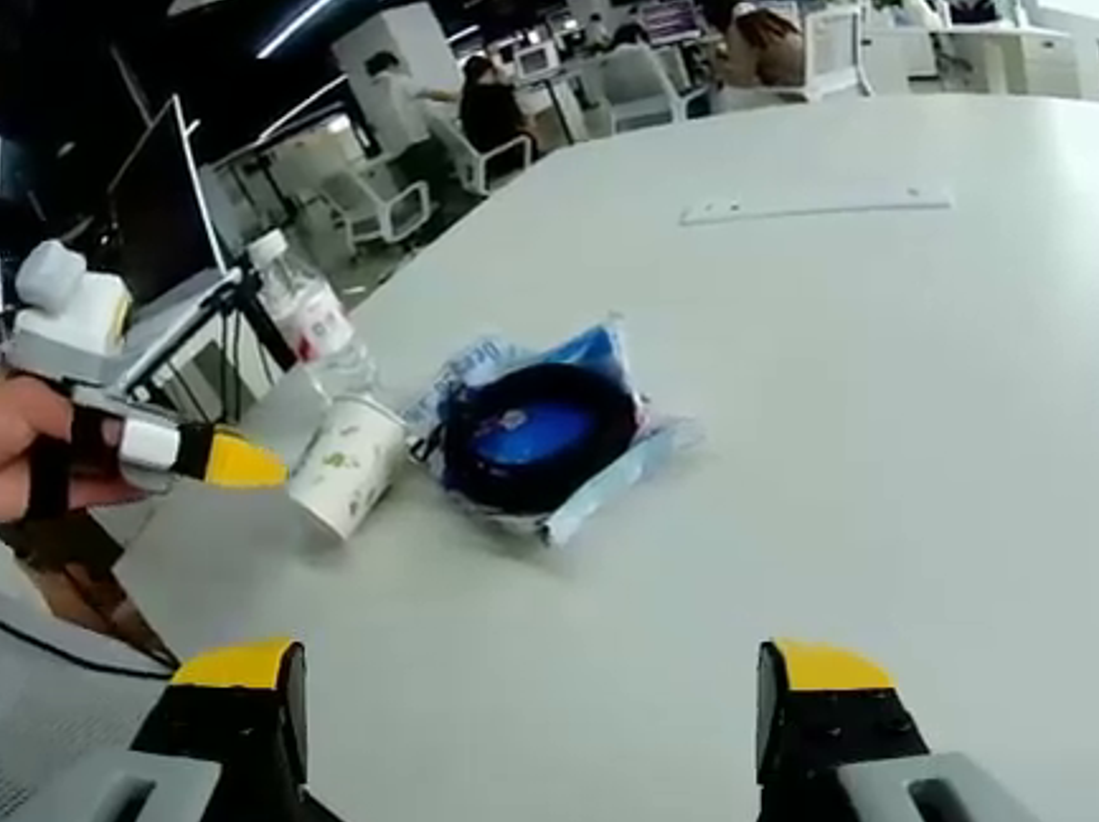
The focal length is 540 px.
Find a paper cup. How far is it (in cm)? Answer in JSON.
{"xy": [343, 473], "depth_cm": 31.2}
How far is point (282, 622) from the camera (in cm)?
28.8
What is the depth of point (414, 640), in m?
0.245
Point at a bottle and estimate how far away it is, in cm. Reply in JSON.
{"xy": [303, 308], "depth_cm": 40.8}
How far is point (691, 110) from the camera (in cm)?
227.5
